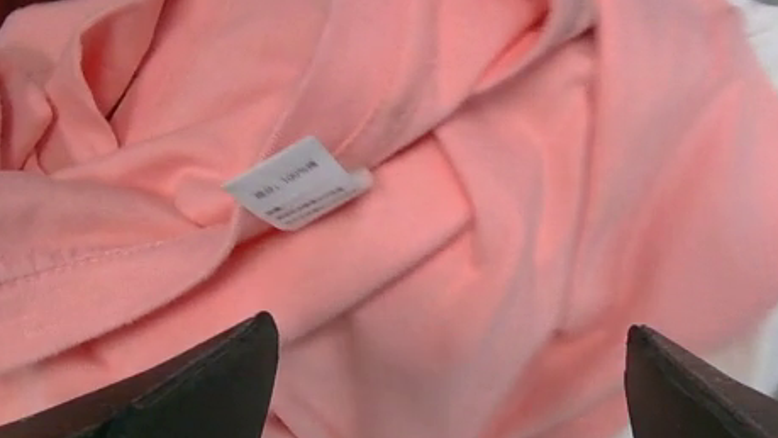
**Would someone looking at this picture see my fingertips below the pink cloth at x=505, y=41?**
Yes.

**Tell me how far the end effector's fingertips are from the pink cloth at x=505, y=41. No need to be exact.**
I'd put it at 3 in.

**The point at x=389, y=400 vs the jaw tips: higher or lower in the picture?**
The point at x=389, y=400 is lower in the picture.

